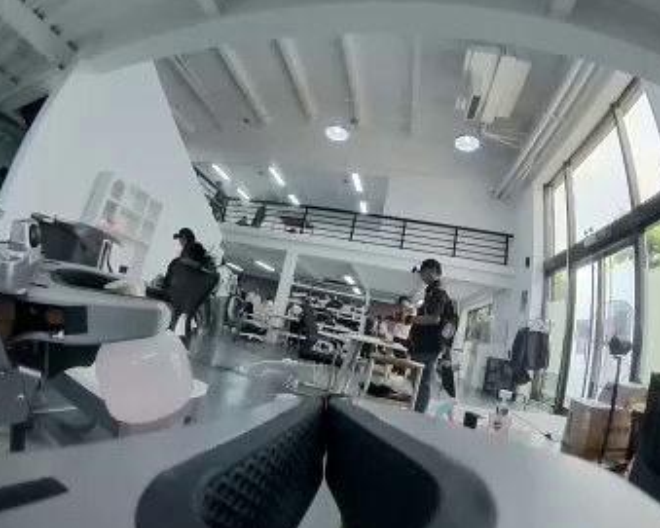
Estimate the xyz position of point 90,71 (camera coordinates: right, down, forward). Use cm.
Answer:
(-208.9, -164.4, 182.2)

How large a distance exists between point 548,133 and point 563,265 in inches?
96.58

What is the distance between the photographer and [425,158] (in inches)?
281.73

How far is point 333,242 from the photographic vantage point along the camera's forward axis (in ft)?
23.076

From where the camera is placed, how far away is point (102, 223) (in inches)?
116.51

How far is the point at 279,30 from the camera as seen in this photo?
142.3 cm

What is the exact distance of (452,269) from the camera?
21.312ft

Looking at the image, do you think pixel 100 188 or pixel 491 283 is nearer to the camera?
pixel 100 188

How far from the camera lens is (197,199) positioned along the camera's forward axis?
4937 millimetres

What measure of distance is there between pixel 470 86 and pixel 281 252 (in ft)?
18.125

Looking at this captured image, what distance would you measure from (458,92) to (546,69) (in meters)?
1.854

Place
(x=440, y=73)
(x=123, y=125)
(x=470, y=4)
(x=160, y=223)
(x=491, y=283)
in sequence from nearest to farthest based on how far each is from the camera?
1. (x=470, y=4)
2. (x=123, y=125)
3. (x=160, y=223)
4. (x=440, y=73)
5. (x=491, y=283)

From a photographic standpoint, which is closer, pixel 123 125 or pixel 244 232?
pixel 123 125

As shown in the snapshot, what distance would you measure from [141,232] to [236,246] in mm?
3892

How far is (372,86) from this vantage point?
5.915 m

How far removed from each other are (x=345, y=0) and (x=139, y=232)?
374.0 centimetres

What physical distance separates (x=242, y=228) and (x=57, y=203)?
4.994 m

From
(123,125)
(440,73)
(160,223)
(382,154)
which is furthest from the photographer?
(382,154)

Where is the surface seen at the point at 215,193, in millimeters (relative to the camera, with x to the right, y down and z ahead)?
(-3198, -1927, 7709)

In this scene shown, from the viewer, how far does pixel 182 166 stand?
14.306ft

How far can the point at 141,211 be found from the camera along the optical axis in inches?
140.04

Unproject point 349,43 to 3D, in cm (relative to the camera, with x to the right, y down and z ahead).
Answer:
(37.7, -422.9, 480.2)

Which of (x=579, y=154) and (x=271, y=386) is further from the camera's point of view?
(x=579, y=154)
